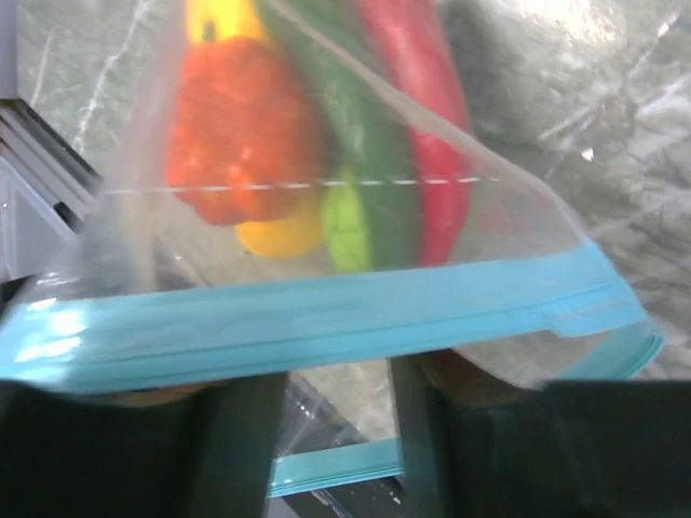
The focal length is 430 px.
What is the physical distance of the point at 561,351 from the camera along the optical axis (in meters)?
0.231

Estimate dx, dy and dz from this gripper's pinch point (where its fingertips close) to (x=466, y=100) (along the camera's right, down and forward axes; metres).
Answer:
(0.064, -0.099, 0.071)

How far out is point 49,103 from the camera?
0.441 meters

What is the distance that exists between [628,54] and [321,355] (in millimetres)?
190

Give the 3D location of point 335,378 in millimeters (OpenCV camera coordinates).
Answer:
(-14, 95, 331)

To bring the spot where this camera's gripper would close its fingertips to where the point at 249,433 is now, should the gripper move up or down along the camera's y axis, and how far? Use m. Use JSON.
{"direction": "down", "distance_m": 0.022}

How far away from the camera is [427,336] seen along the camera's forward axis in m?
0.087

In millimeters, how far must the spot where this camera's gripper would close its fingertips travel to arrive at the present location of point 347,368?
185

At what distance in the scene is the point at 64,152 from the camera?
45.1 cm

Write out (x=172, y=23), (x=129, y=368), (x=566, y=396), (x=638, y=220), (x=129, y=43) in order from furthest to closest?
(x=129, y=43)
(x=172, y=23)
(x=638, y=220)
(x=129, y=368)
(x=566, y=396)

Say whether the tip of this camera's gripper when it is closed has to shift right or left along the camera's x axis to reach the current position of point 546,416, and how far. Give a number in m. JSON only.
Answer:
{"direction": "right", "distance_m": 0.022}

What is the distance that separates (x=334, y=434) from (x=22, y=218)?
1.690 feet

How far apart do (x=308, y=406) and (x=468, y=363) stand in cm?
29.4

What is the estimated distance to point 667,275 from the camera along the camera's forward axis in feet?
0.640

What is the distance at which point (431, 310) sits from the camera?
8.9cm

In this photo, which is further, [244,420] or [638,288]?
[638,288]

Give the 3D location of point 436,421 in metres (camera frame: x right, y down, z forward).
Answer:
(0.013, 0.026, 0.067)

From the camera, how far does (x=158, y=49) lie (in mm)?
330

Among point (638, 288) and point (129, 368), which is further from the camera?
point (638, 288)

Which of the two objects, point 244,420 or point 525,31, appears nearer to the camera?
point 244,420

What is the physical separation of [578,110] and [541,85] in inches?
0.81

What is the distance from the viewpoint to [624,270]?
0.204 metres

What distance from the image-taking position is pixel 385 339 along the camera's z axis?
8.4 centimetres

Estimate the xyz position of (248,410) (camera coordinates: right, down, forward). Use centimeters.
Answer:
(-2.3, 3.4, 9.4)

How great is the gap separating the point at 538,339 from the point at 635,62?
0.143m

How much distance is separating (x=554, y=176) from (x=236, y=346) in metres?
0.186

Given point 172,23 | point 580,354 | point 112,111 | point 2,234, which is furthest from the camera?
point 2,234
